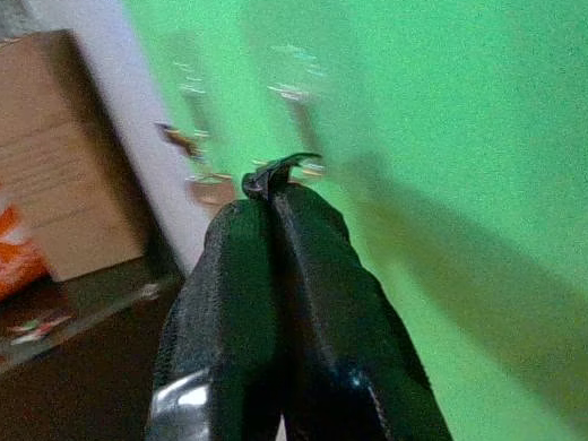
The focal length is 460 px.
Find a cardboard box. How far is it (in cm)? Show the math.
Location: (78, 150)
Opposite edges: (0, 46), (101, 267)
Apparent size = √((101 - 0)² + (267 - 46)²) = 243 px
Actual size ≈ 39.9 cm
Depth = focal length · actual size / apparent size = 460 · 39.9 / 243 = 75.5 cm
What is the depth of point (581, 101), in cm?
6.1
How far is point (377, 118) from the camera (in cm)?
10.0
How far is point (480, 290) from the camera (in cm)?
9.3
